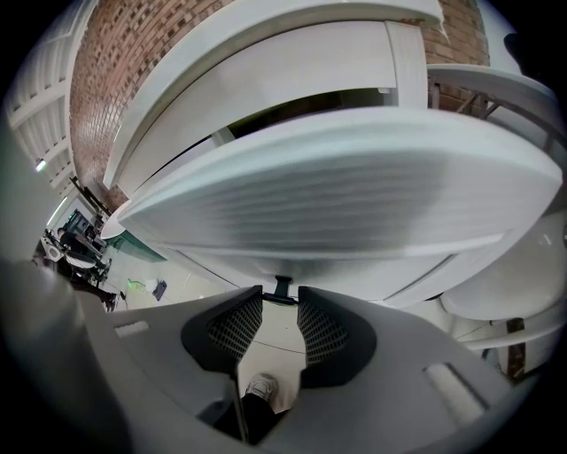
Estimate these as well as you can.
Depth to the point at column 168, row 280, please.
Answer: 96.2 cm
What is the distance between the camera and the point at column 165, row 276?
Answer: 101.0 cm
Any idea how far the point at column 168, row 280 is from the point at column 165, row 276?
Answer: 10.3 cm
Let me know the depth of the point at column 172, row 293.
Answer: 86.3 cm
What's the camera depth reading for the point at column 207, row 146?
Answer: 19.8 cm
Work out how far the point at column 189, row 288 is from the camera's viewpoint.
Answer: 85.0 cm
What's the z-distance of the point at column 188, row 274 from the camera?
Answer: 93.7 cm
